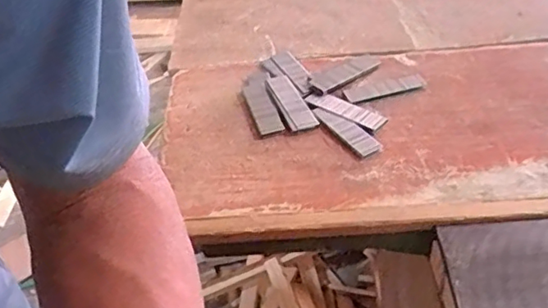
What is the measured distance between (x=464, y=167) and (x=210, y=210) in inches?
9.08

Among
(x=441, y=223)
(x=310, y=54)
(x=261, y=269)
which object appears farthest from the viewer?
(x=261, y=269)

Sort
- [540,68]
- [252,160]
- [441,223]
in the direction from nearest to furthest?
[441,223] → [252,160] → [540,68]

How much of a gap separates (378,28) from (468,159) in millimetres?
273

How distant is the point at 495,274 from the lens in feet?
1.43

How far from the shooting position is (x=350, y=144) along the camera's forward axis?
0.55 meters

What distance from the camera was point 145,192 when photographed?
315mm

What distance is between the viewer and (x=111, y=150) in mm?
286

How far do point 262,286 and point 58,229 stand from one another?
98.3 cm

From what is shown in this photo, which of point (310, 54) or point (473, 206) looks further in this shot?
point (310, 54)

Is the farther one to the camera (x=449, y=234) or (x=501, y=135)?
(x=501, y=135)

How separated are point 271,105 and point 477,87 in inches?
8.60

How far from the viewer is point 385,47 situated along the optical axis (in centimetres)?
69.4

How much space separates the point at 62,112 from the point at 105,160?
59 mm

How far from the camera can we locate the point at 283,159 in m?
0.55

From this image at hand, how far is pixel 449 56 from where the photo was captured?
658mm

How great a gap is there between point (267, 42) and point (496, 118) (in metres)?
0.30

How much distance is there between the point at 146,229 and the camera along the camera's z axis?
0.30 m

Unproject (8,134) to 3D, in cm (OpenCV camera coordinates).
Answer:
(-14.3, -1.0, 31.0)

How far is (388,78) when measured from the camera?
62.0cm

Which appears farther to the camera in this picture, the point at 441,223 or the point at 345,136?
the point at 345,136

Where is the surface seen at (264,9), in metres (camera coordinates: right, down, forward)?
(-0.013, -0.199, 0.790)

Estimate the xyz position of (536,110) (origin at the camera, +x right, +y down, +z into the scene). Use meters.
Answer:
(0.263, -0.043, 0.578)
